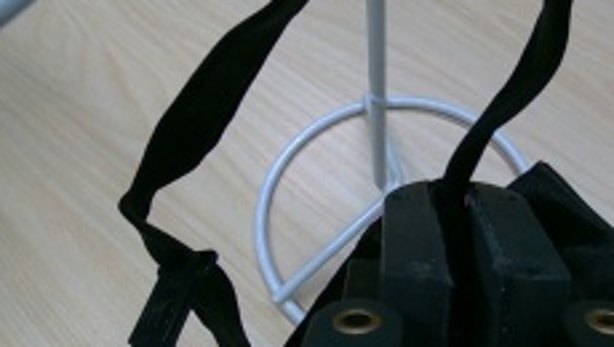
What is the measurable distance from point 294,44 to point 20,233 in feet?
0.550

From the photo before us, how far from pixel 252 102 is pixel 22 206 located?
121 millimetres

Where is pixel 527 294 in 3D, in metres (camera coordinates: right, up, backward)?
(0.028, -0.015, -0.069)

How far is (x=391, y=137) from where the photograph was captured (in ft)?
0.971

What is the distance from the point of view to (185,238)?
0.926 ft

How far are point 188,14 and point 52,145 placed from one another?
0.105m

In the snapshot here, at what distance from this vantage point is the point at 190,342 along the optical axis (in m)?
0.257

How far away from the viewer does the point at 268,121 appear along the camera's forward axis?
310 mm

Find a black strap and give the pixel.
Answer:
(508, 92)

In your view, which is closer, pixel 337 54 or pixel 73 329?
pixel 73 329

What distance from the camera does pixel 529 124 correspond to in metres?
0.290

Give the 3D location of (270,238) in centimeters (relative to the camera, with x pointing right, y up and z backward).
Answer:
(-1.6, -3.1, -27.7)

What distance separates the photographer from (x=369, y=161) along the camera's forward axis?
29.0 centimetres

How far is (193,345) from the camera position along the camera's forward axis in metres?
0.257

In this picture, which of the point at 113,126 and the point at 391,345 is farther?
the point at 113,126

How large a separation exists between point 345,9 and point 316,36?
27mm

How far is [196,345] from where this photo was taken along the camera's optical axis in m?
0.257

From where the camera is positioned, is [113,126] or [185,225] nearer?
[185,225]
